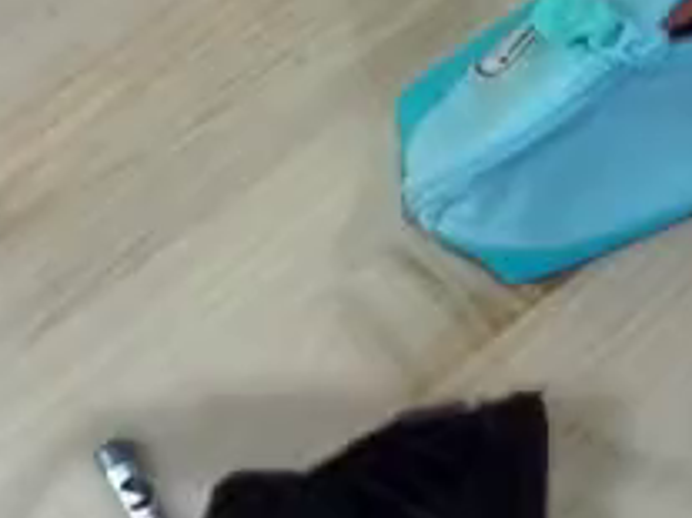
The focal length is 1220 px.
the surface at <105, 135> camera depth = 16.9 inches
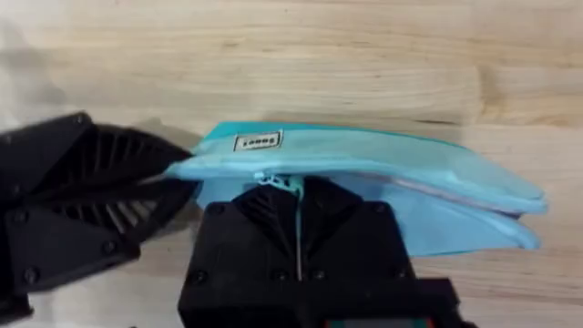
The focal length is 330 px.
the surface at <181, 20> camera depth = 10.6 inches
